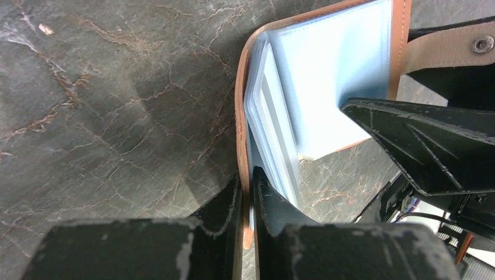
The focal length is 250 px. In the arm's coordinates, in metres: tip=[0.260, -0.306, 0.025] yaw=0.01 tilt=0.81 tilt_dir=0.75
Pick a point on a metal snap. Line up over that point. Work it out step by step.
Metal snap: at (483, 42)
Going straight down, the gripper lands at: (233, 162)
Error right in the image ≈ 0.119 m
Error up in the image ≈ 0.072 m
Image right, in the arm's axes = (cos(yaw), sin(yaw)) = (cos(0.01), sin(0.01)) = (1.000, 0.010)
Image up, in the arm's axes = (-sin(yaw), cos(yaw)) = (-0.010, 1.000)
Move = error right * image right + error up * image up = 0.119 * (1.000, 0.010) + 0.072 * (-0.010, 1.000) = (0.118, 0.073) m
Goal = tip + move = (0.260, -0.306) + (0.118, 0.073) = (0.378, -0.233) m
Length of the move = sqrt(0.118^2 + 0.073^2) = 0.139 m
Lined up before the move (within 0.02 m)? 0.139 >= 0.02, so no
